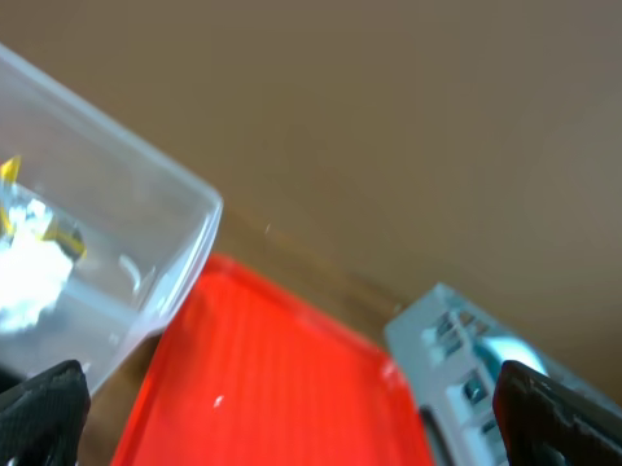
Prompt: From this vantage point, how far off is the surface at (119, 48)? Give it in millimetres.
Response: Around 517 mm

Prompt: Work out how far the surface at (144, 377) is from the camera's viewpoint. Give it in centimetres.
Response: Around 29.8 cm

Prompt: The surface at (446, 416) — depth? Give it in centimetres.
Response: Around 45.6 cm

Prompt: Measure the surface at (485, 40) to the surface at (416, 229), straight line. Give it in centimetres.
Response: Around 27.0 cm

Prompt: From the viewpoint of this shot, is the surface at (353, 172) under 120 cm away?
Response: Yes

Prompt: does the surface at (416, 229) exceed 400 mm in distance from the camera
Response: Yes

